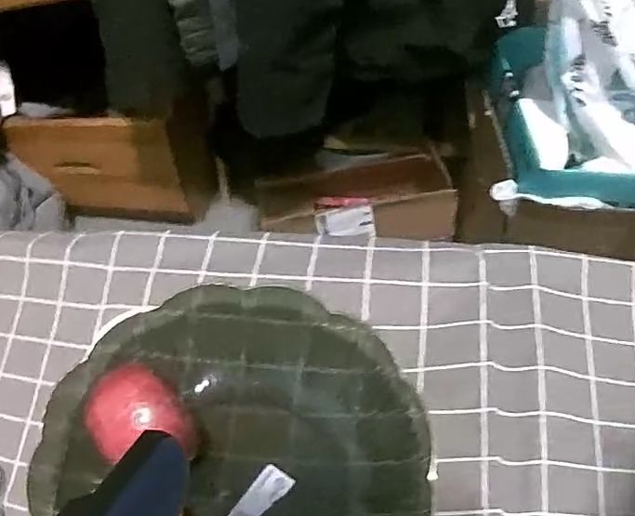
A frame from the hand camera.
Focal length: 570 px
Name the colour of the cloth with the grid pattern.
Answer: Grey with white lines
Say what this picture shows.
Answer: A dark gripper tip reaches toward a round red object in a green see-through bowl on a checked cloth, with clothes and boxes in the background.
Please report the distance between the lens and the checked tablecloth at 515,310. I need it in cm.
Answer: 36.8
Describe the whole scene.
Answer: A scalloped, see-through dark green bowl sits on a grey cloth with a white grid, holding a round red object, with a dark gripper tip reaching in beside it. Behind the cloth are dark hanging clothes, a wooden drawer unit and an open cardboard box. A teal container with a plastic bag stands at the upper right.
